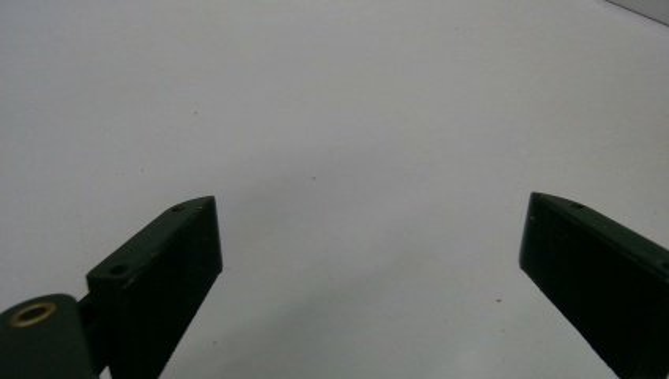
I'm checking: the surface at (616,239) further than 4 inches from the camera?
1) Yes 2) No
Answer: 2)
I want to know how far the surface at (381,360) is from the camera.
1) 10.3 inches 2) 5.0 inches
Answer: 2)
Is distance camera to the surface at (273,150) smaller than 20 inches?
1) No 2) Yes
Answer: 2)
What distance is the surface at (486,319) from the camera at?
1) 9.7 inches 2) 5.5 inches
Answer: 2)
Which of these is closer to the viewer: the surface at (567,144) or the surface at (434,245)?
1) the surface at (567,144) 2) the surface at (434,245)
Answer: 2)
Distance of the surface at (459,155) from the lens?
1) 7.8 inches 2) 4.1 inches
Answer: 1)
